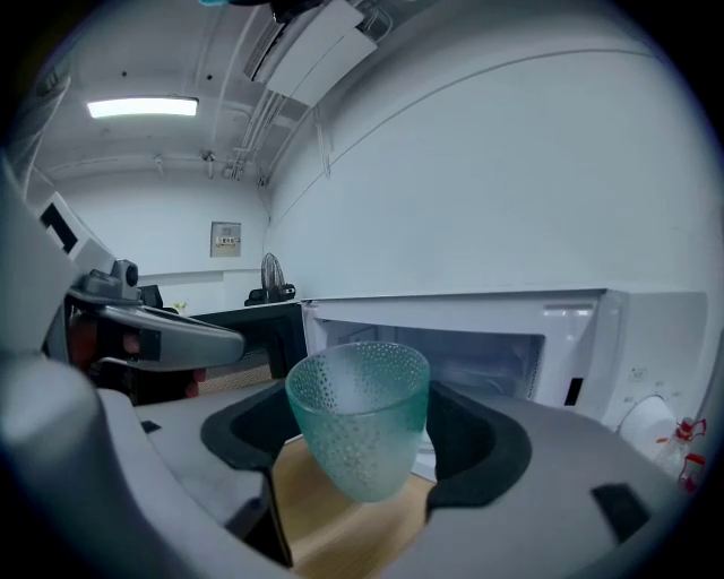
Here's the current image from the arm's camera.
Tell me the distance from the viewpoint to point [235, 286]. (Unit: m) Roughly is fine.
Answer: 2.09 m
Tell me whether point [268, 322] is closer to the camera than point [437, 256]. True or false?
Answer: True
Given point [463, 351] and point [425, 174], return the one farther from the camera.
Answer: Point [425, 174]
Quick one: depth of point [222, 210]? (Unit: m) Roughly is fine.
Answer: 1.89 m
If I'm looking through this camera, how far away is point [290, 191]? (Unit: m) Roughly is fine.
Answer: 1.73 m
